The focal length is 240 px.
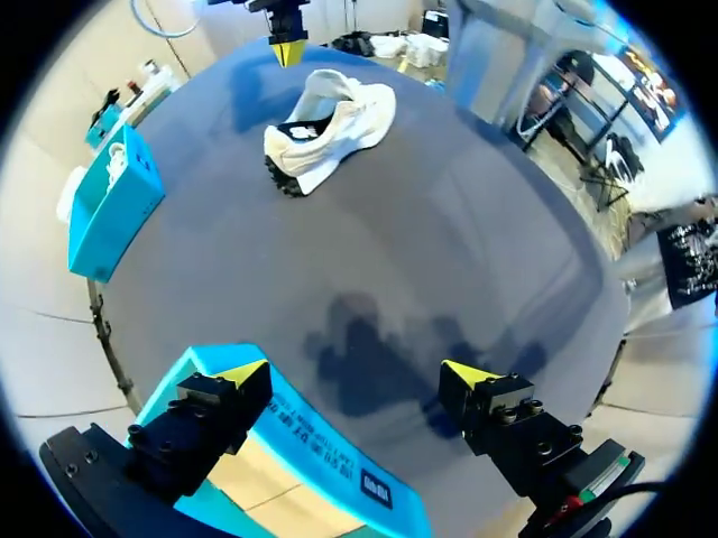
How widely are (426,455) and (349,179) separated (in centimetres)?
45.6

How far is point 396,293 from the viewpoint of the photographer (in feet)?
1.070

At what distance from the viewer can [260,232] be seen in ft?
1.165

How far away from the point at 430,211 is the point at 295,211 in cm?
21.3

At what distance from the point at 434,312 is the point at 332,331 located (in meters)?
0.145

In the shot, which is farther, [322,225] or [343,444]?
[322,225]

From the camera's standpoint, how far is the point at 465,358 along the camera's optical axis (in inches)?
11.87

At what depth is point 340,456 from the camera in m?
0.226

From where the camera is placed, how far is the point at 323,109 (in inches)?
13.11

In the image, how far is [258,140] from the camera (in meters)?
0.404

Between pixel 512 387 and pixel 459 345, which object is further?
pixel 459 345

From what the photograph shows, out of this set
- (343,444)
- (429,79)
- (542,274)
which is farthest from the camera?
(429,79)

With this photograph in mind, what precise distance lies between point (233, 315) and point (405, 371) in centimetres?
26.7

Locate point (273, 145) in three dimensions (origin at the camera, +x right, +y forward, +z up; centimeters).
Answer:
(-11.3, 27.3, 17.6)

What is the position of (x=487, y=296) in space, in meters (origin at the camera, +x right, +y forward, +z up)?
(0.198, 0.319, -0.033)

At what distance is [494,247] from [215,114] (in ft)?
2.360

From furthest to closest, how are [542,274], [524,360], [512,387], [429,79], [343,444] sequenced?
[429,79] → [542,274] → [524,360] → [343,444] → [512,387]

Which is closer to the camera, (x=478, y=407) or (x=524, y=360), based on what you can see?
(x=478, y=407)

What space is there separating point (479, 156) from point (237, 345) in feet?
1.702

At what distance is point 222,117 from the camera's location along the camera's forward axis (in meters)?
0.437

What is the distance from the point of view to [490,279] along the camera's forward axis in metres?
0.324

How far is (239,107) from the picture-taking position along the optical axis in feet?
1.449

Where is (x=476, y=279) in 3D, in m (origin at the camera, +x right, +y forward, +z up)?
(0.180, 0.325, -0.008)
